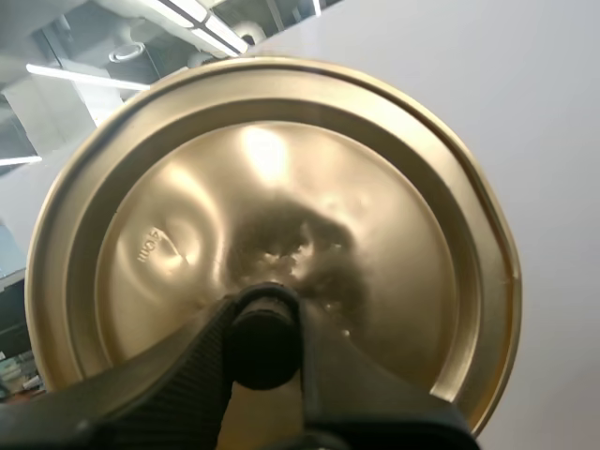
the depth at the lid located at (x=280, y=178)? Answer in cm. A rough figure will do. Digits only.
13
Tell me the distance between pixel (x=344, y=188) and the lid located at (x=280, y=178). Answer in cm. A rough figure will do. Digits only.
2
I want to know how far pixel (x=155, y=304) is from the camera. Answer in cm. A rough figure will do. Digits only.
14
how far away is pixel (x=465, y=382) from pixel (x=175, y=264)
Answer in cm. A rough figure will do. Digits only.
12
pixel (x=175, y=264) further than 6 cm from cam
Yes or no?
yes
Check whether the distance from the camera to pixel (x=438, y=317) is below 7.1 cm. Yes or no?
no
